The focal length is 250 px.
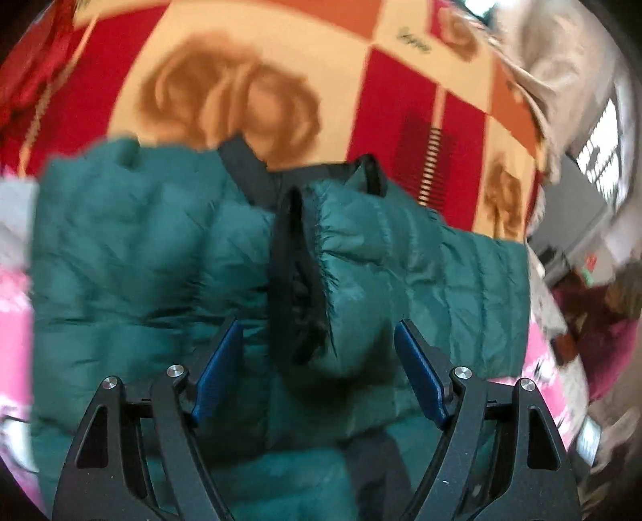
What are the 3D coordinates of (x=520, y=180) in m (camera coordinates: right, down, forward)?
(0.462, -0.189, 0.399)

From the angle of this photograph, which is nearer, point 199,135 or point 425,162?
point 199,135

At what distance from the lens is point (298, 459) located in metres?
0.112

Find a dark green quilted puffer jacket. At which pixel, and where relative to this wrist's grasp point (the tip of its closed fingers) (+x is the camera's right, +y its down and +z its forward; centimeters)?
(132, 256), offset (-11.2, -3.8, -1.1)

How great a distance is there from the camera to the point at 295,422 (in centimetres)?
11.9

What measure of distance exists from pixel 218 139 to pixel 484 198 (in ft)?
1.451

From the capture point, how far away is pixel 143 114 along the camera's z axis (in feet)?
0.544

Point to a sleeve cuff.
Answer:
(297, 280)

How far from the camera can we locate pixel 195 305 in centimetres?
12.4

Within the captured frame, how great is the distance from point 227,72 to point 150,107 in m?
0.085

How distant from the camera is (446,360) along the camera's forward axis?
0.260 ft

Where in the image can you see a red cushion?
[24, 71]

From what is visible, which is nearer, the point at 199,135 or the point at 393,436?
the point at 393,436

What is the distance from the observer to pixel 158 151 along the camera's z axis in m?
0.162

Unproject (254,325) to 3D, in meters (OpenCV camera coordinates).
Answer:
(-0.035, 0.035, 0.132)

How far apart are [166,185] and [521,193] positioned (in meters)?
0.642

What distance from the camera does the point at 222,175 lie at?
0.191m

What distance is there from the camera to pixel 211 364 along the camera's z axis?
76mm

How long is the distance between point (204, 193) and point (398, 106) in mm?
259

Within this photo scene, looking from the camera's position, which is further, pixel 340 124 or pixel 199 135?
pixel 340 124
